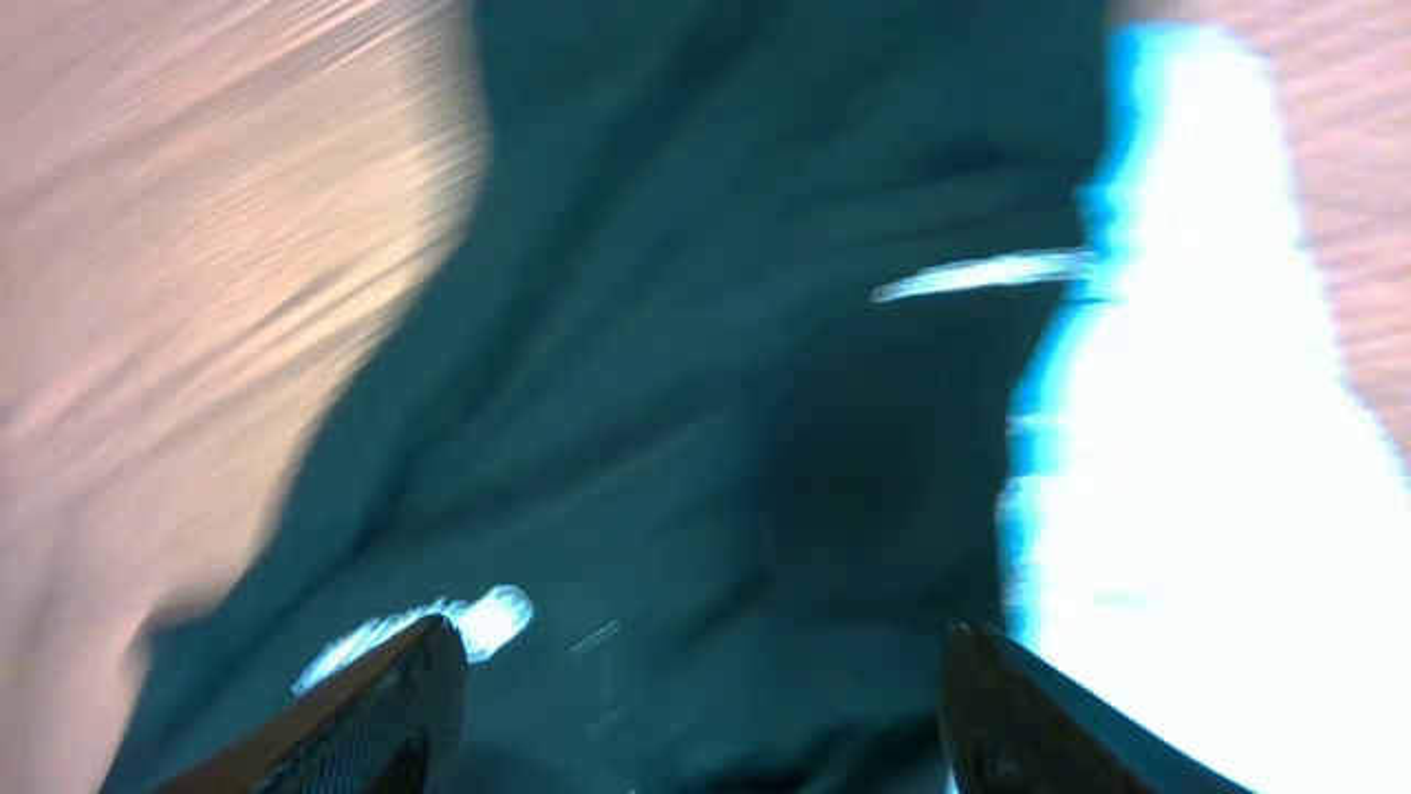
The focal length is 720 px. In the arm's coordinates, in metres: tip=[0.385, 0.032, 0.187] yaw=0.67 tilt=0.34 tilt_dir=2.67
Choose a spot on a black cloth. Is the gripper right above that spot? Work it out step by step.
Black cloth: pixel (728, 378)
Spot straight below the gripper: (772, 421)
Error right in the picture ≈ -0.017 m
Error up in the picture ≈ 0.017 m
Picture right, in the arm's axes = (cos(yaw), sin(yaw)) = (cos(0.67), sin(0.67)) = (0.784, 0.621)
Picture up, in the arm's axes = (-sin(yaw), cos(yaw)) = (-0.621, 0.784)
Move = error right × picture right + error up × picture up = -0.017 × (0.784, 0.621) + 0.017 × (-0.621, 0.784) = (-0.024, 0.003) m
Target = tip + move = (0.385, 0.032) + (-0.024, 0.003) = (0.361, 0.035) m
Length of the move = √((-0.024)² + 0.003²) = 0.024 m
Lined up (within 0.02 m)? 0.024 ≥ 0.02, so no
